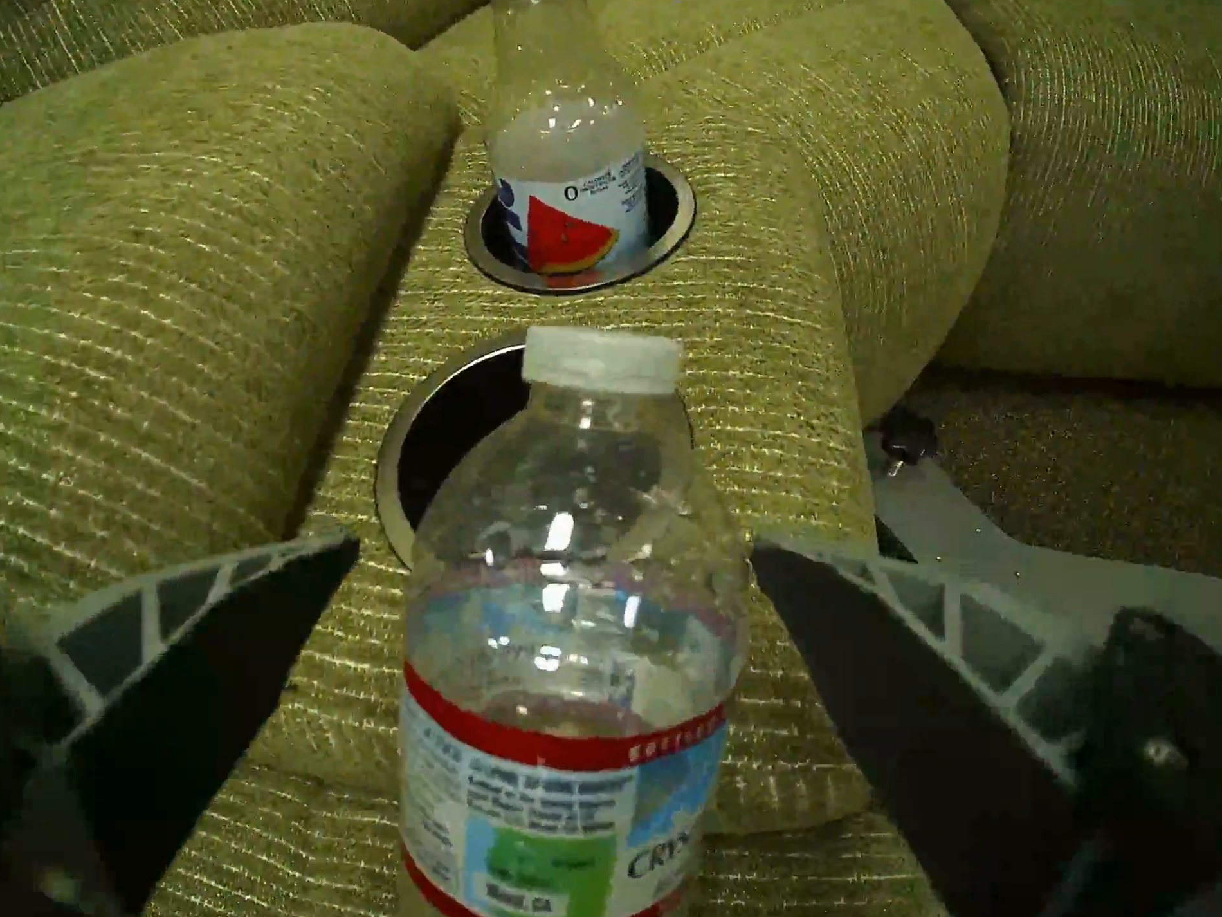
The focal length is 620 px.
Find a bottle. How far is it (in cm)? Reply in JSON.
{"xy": [577, 583], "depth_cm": 8.8}
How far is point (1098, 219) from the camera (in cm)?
52.6
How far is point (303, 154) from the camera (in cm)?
23.3
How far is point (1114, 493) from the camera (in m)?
0.645
